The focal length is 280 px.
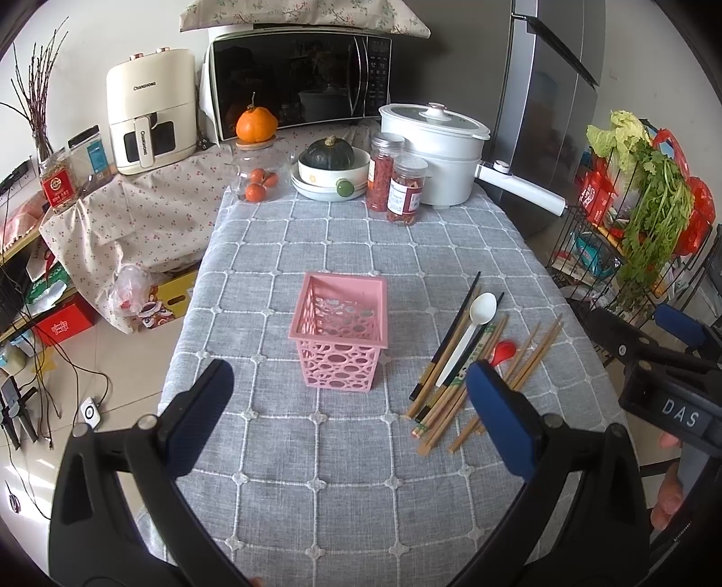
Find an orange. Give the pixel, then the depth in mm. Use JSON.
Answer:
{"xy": [256, 193], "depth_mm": 511}

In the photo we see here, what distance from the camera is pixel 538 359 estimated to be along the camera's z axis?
28.6 cm

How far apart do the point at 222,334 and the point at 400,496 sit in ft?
0.882

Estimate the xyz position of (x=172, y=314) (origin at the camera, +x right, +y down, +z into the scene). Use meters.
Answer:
(-0.497, 0.085, 0.665)

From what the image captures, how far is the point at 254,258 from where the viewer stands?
1.338 ft

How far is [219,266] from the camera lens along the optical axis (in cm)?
39.1

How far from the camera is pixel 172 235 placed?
590 mm

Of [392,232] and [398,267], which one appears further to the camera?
[392,232]

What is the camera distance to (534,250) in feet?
3.089

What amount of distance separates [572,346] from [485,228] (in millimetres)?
286

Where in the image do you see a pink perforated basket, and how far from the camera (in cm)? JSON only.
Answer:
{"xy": [341, 329], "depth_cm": 30.4}

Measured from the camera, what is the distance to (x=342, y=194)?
18.10 inches

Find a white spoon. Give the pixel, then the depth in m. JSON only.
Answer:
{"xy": [469, 334], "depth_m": 0.310}

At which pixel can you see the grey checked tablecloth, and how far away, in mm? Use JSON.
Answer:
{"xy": [361, 473], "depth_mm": 210}

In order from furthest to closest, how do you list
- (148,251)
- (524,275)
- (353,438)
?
(148,251) > (524,275) > (353,438)

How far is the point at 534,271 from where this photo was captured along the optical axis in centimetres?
41.2

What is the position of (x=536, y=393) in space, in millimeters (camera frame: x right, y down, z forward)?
(225, 130, 258)

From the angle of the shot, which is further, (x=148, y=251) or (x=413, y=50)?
(x=413, y=50)

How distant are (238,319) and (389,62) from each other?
0.699 metres

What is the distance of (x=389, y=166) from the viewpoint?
0.445 metres

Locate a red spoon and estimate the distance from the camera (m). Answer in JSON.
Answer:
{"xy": [501, 351], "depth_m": 0.297}

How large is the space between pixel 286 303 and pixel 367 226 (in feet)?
0.684
